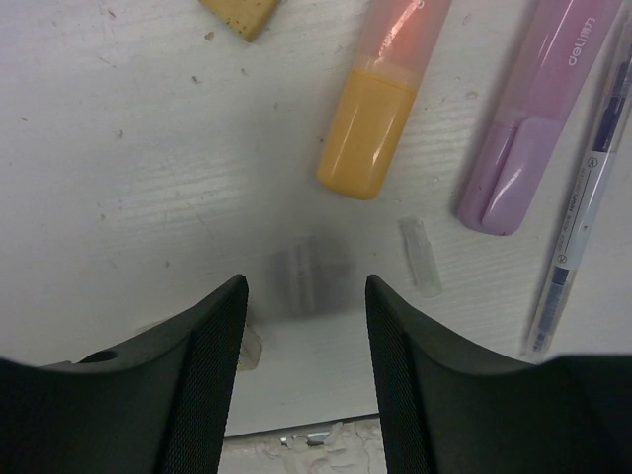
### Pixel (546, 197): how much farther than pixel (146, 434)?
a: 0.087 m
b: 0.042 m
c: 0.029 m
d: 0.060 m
a

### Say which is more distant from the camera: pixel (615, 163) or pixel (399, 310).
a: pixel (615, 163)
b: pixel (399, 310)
a

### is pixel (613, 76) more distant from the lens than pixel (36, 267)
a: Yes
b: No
b

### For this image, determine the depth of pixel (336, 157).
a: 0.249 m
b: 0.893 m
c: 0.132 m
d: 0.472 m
c

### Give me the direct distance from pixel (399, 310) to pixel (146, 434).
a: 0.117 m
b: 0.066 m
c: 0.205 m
b

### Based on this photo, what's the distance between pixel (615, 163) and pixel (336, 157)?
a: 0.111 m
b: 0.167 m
a

